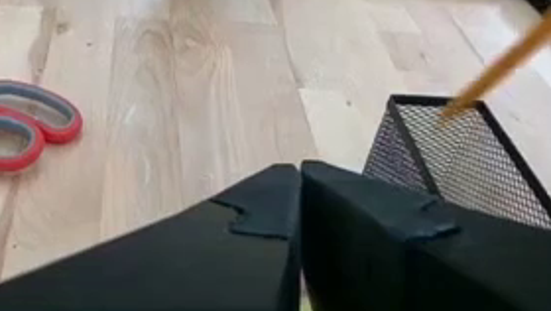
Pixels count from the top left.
The distance between the camera and the spot at column 461, row 187 comes out to 31.1cm.
The image puts the spot at column 235, row 50 at a depth of 51.2cm.
The range from the camera to the spot at column 14, row 22 is 47.5cm.
For the spot at column 489, row 8 versus the spot at column 233, row 67, closer to the camera is the spot at column 233, row 67.
The spot at column 199, row 67 appears at a camera distance of 48.3cm.
Relative to the camera, the spot at column 439, row 79 sits at a depth of 54.5cm.
